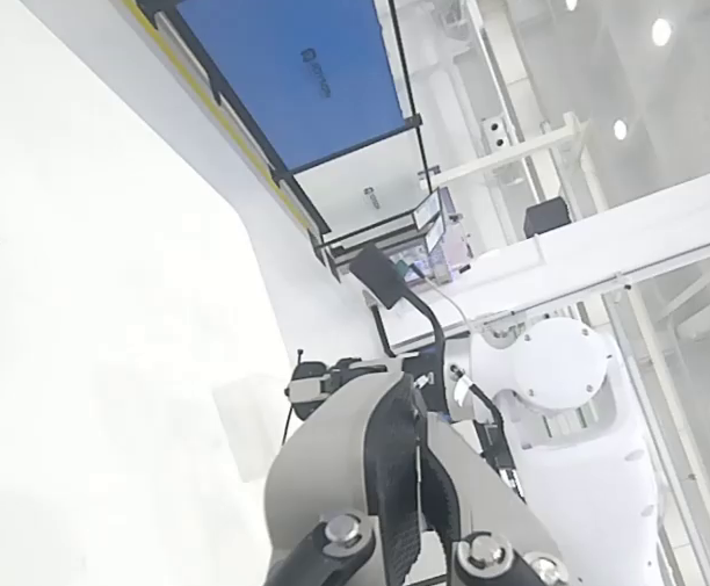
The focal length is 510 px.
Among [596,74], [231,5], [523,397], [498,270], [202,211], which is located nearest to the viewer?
[523,397]

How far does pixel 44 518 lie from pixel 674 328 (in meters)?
5.010

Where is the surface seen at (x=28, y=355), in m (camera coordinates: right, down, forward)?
(-0.171, 0.038, 0.292)

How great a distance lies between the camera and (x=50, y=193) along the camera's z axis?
36.7 centimetres

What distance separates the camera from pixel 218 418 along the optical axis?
46.9 cm

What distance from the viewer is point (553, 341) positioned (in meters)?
0.382

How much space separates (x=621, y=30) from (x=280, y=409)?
4.558m

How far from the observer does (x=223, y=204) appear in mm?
700

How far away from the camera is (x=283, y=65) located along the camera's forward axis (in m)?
2.636

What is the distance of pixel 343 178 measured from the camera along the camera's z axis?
3605 millimetres

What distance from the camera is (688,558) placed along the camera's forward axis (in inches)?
158.64

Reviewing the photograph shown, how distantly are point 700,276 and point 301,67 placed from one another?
3238 millimetres

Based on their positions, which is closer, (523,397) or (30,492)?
(30,492)

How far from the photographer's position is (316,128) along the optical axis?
3.059 metres

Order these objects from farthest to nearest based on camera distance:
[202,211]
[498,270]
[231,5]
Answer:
[498,270]
[231,5]
[202,211]

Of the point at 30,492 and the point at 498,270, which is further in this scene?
the point at 498,270

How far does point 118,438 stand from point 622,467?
36.0 centimetres

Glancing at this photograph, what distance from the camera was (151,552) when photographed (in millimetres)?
312

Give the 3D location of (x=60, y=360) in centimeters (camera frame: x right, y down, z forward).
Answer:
(-16.7, 4.3, 31.4)

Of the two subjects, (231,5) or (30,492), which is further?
(231,5)

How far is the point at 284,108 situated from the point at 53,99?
2.591 meters

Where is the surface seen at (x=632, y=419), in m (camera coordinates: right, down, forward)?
(0.221, 0.101, 0.376)

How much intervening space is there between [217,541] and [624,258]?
2899 millimetres
